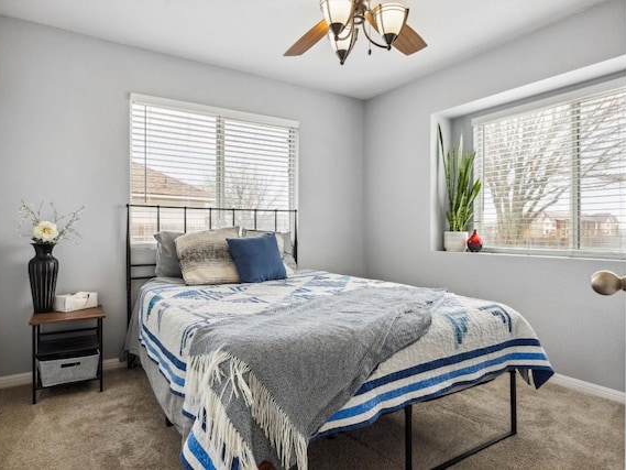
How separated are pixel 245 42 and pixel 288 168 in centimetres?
133

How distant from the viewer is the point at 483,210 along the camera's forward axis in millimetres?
3877

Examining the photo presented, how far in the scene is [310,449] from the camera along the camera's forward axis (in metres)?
2.02

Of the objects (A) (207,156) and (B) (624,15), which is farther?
(A) (207,156)

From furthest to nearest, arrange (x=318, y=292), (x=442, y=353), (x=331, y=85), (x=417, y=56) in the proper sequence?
(x=331, y=85), (x=417, y=56), (x=318, y=292), (x=442, y=353)

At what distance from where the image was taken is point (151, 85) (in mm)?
3419

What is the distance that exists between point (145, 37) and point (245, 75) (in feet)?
3.22

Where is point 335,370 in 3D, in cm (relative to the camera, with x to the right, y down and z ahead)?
(8, 49, 148)

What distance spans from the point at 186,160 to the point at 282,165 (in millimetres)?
993

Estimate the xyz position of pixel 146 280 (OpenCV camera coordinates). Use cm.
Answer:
(-139, 38, 339)

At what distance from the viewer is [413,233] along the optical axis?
4141mm

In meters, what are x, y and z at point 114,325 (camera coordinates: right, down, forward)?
(-1.59, 0.72, 3.25)

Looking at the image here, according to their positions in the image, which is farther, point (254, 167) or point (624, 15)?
point (254, 167)

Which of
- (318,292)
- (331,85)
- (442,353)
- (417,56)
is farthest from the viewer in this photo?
(331,85)

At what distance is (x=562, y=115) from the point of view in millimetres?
3271

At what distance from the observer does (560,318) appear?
3024 mm

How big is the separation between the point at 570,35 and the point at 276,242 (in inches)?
102

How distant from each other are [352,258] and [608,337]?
2470mm

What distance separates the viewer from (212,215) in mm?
3770

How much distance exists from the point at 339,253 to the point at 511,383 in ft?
8.17

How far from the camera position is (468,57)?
3.57 m

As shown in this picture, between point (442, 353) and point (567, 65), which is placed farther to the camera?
point (567, 65)

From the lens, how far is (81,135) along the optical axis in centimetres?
312
